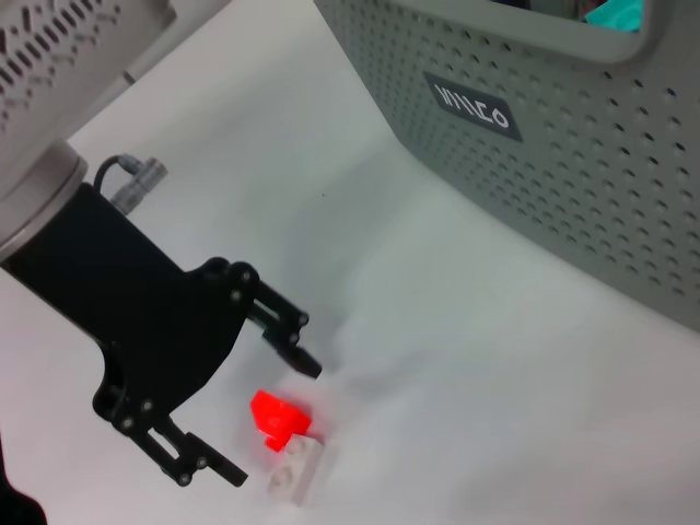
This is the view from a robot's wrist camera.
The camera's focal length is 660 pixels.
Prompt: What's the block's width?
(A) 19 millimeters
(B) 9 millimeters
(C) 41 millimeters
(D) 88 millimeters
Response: A

